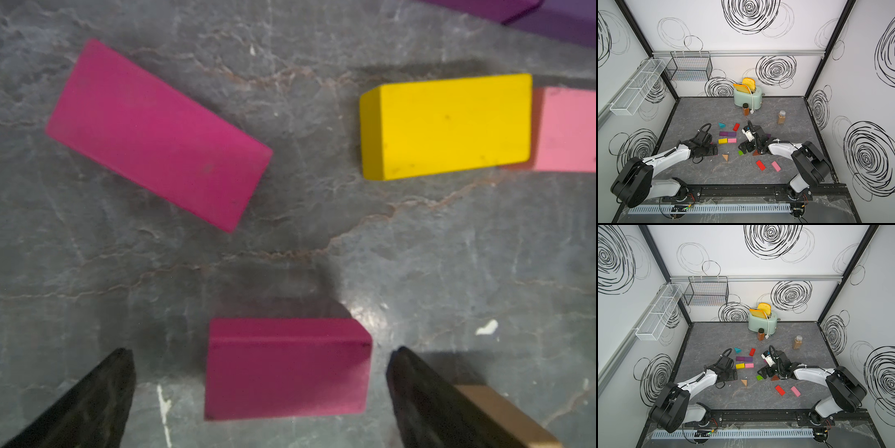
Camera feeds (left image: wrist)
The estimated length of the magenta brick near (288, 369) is 2.3 in.
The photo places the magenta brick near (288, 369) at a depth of 3.8 in.
